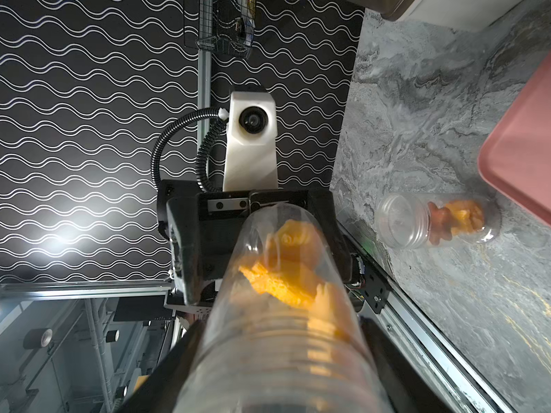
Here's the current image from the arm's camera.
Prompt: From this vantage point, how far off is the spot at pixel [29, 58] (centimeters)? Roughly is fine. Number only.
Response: 52

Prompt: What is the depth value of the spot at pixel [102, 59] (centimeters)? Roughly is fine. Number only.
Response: 55

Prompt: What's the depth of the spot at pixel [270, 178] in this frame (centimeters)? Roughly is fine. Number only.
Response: 21

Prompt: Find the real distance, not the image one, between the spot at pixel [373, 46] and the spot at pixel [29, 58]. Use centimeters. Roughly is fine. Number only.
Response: 77

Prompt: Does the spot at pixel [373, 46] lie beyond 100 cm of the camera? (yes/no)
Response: No.

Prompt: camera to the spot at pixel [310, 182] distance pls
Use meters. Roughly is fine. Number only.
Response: 0.78

